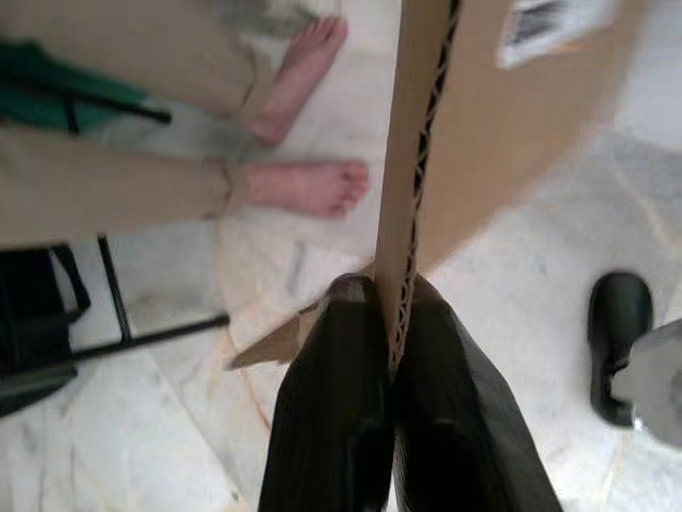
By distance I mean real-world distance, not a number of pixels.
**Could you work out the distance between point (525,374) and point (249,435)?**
48.4 centimetres

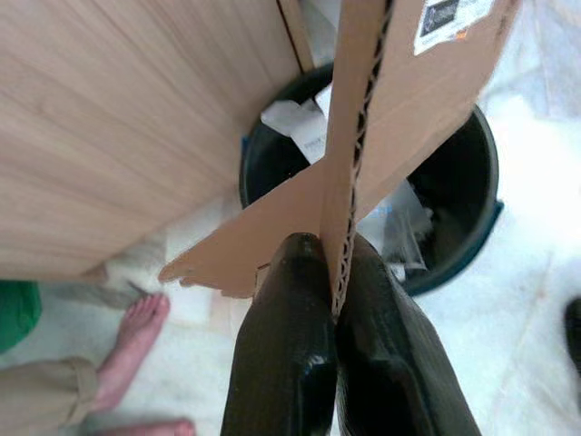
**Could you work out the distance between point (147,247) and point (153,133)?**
42.4 centimetres

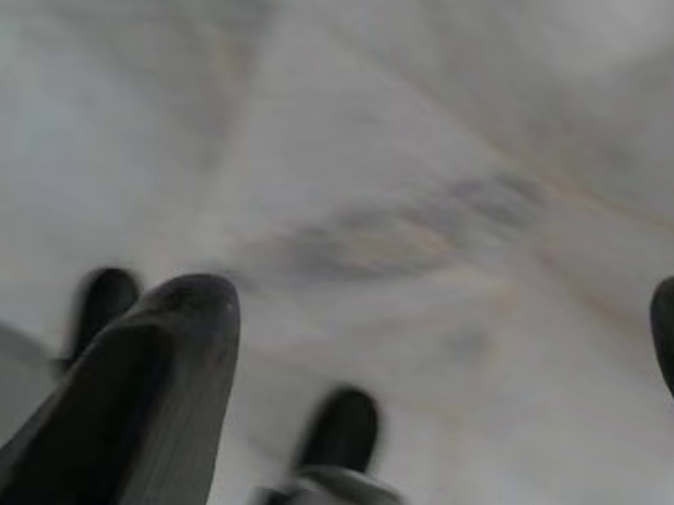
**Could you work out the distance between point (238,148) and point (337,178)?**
10.2 centimetres

